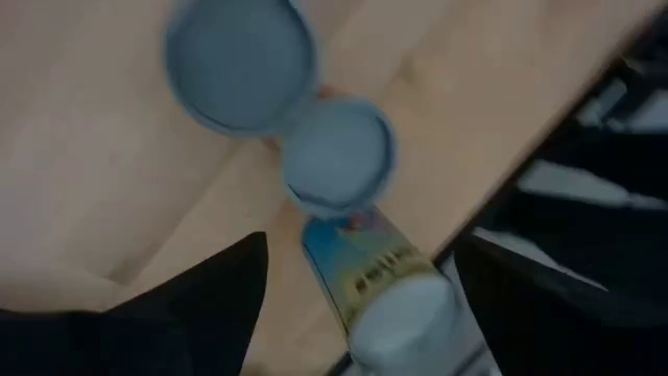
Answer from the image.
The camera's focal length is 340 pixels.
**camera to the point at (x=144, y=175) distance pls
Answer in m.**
0.199m

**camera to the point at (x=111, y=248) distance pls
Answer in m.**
0.211m

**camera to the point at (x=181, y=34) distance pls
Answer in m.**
0.132m

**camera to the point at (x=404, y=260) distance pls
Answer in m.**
0.186m

